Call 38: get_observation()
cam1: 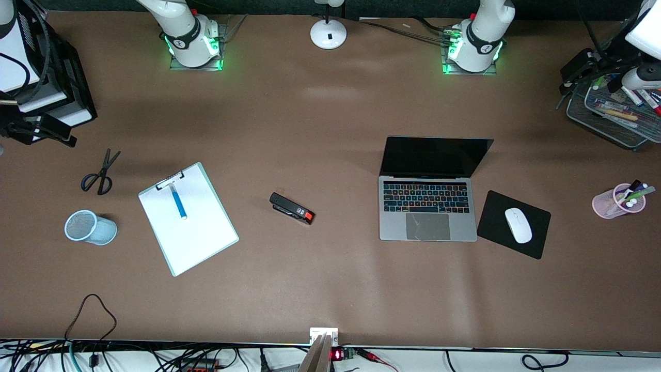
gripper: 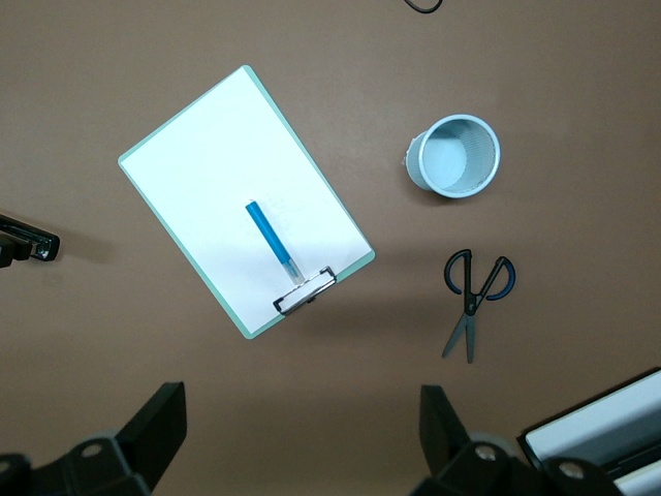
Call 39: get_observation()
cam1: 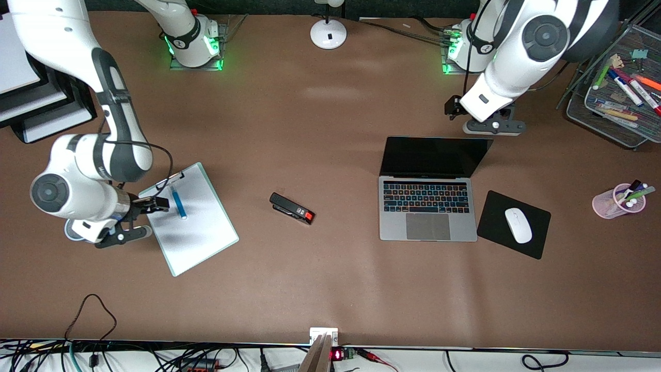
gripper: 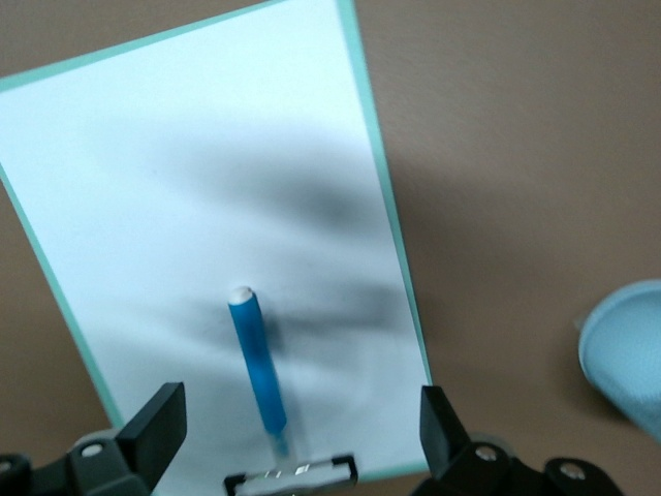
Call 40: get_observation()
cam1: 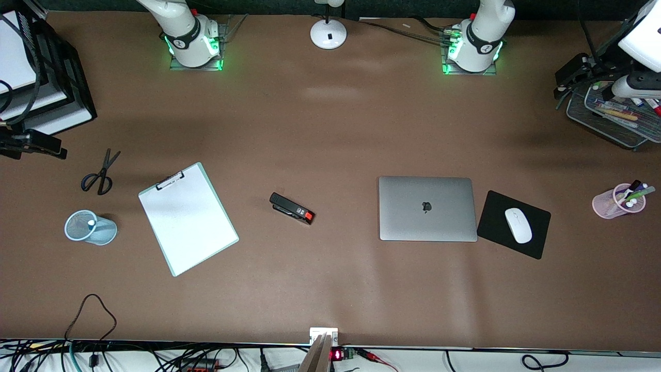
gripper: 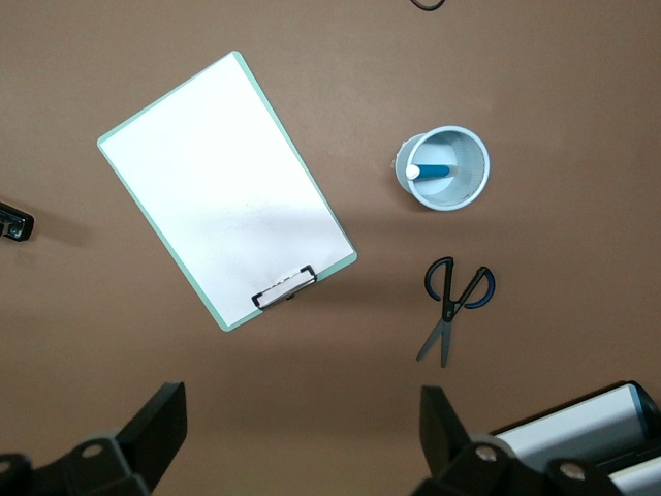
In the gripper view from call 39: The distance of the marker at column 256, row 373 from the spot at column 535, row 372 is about 18.1 cm.
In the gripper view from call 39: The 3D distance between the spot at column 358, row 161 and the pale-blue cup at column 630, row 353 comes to 18.0 cm.
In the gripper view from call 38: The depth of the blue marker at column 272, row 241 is 53.5 cm.
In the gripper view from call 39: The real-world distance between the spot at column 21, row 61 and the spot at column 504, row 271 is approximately 30.0 cm.
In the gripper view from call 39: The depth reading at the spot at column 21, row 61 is 21.8 cm.
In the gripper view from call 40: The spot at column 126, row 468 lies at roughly 10.3 cm from the camera.
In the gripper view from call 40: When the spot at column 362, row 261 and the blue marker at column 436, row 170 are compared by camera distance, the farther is the spot at column 362, row 261.
